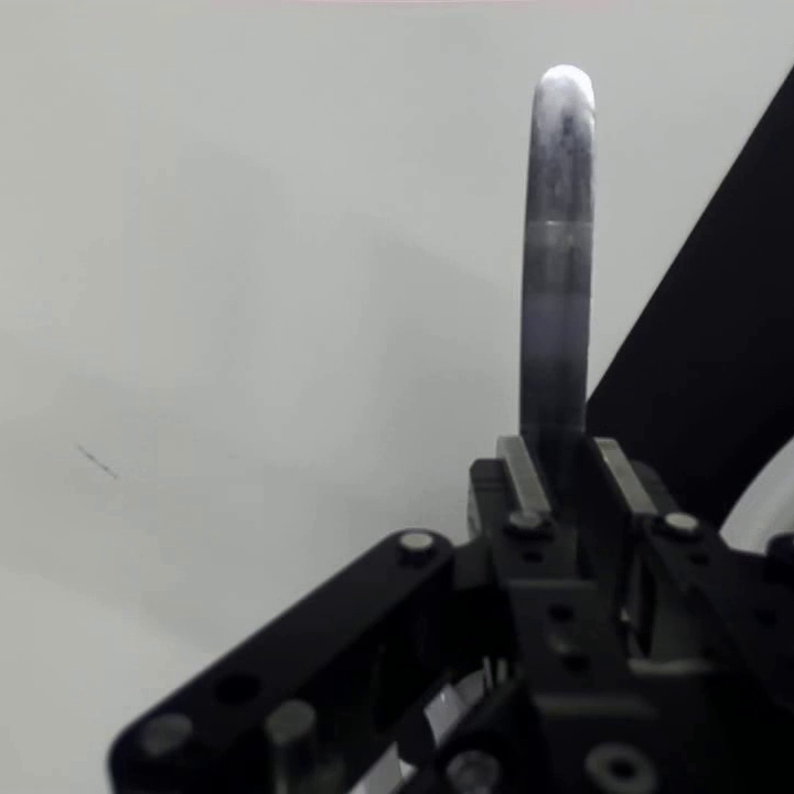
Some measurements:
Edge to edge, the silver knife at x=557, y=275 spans 0.015 m.
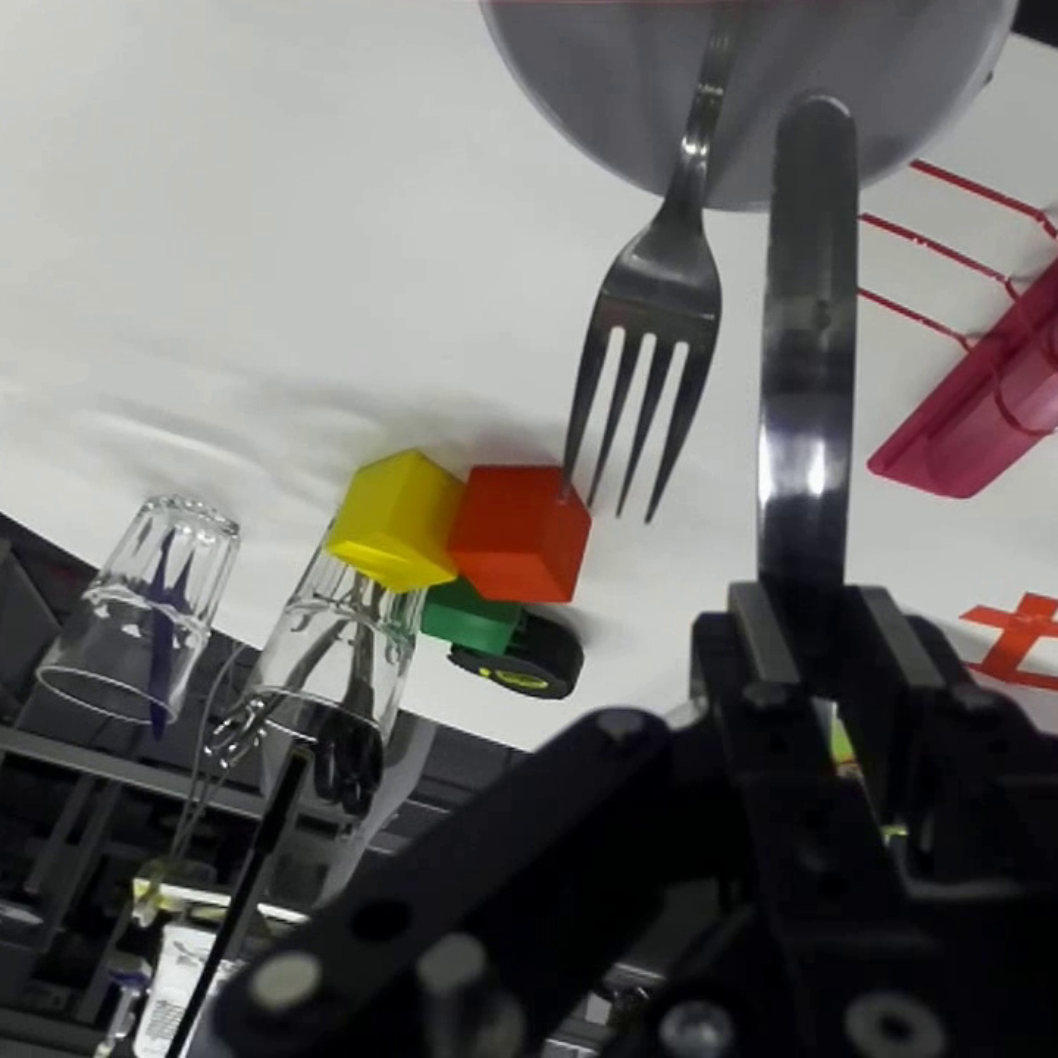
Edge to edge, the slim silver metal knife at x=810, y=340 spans 0.015 m.
